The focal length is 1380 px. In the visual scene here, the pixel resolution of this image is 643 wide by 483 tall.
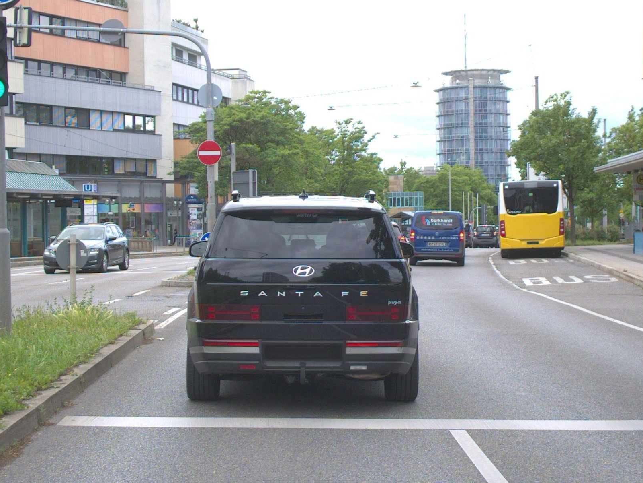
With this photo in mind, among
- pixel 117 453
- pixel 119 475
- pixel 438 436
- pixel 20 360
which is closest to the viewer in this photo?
pixel 119 475

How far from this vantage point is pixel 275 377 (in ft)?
32.6

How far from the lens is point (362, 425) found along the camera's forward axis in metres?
10.3

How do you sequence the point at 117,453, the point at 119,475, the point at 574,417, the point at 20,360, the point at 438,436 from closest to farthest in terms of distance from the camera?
the point at 119,475 < the point at 117,453 < the point at 438,436 < the point at 574,417 < the point at 20,360

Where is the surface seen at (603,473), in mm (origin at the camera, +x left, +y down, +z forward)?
(-1719, 1403, 8415)

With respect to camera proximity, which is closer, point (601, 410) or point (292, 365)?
point (292, 365)

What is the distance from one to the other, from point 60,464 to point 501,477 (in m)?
2.72

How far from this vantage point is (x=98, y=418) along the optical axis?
10.5 metres

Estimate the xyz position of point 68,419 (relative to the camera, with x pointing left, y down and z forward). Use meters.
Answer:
(1.91, 1.34, 10.41)

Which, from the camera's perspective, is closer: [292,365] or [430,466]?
[430,466]

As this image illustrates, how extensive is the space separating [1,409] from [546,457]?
3683 millimetres

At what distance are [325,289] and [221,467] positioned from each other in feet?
5.83

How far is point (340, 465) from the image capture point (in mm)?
8617

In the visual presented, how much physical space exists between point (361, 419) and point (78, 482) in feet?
9.79

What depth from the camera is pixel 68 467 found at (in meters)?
8.46

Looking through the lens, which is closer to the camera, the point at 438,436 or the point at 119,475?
the point at 119,475

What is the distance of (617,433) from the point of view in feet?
32.8

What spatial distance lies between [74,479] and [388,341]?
8.87ft

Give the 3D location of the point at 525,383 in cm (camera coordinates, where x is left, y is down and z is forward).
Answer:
(-194, 134, 1312)

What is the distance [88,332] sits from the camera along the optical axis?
49.0 feet

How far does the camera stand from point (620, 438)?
977 centimetres

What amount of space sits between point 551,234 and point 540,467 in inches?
1830

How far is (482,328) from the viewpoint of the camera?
19718 mm
